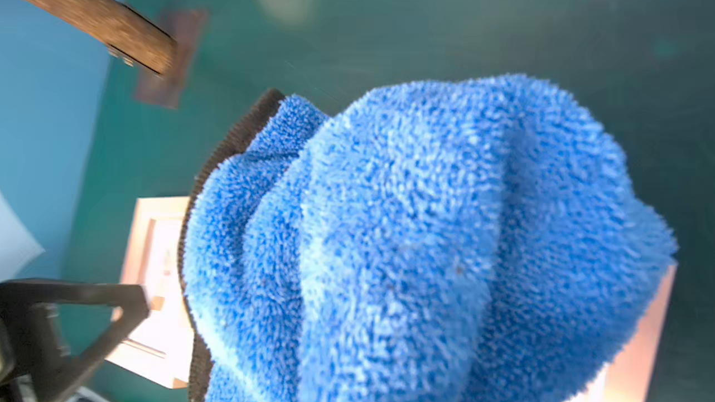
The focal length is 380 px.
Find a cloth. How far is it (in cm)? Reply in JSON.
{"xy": [411, 284], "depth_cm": 6.7}
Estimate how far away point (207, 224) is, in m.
0.096
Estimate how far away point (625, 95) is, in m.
0.235
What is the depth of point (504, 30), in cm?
28.6
